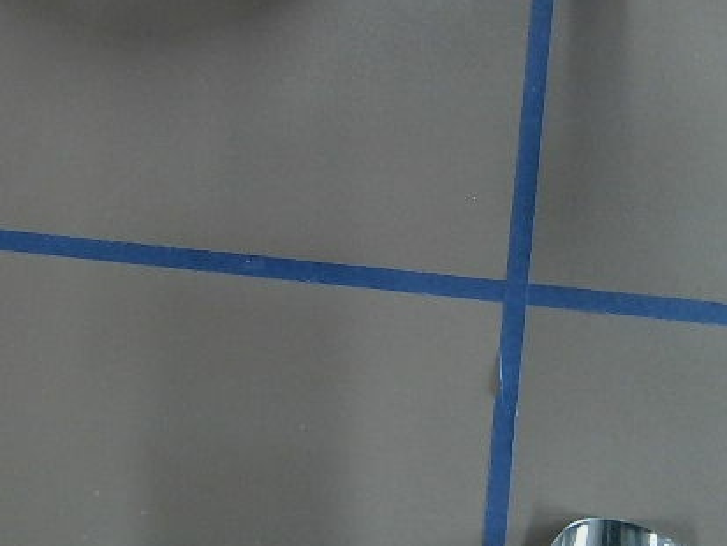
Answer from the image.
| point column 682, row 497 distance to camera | 37.1 centimeters |
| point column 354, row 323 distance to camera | 37.7 centimeters |
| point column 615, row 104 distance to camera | 37.9 centimeters |
